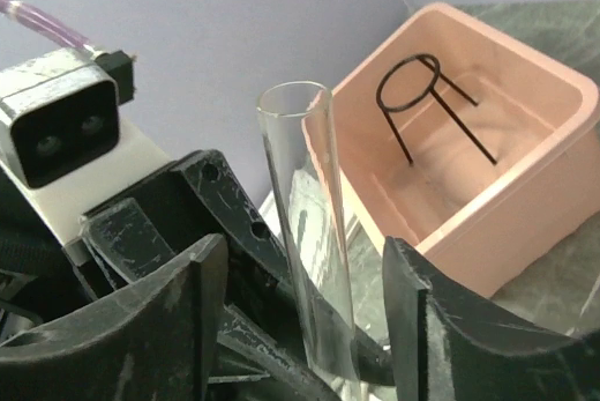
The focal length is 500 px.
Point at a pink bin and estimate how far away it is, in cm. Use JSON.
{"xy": [482, 214], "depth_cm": 38.3}
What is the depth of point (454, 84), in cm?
61.7
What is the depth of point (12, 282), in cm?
26.4
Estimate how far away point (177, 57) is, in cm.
70.9
